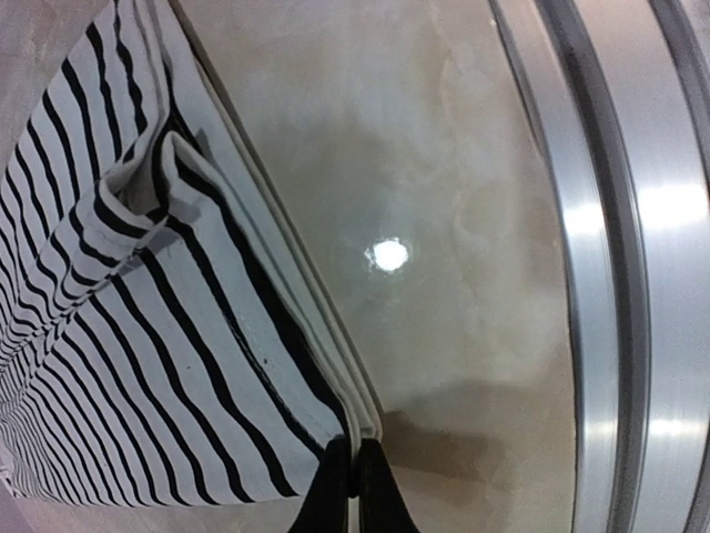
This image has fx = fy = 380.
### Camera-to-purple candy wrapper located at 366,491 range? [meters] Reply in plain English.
I can't spot any purple candy wrapper.

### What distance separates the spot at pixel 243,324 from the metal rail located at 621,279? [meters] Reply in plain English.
About 0.095 metres, straight-line.

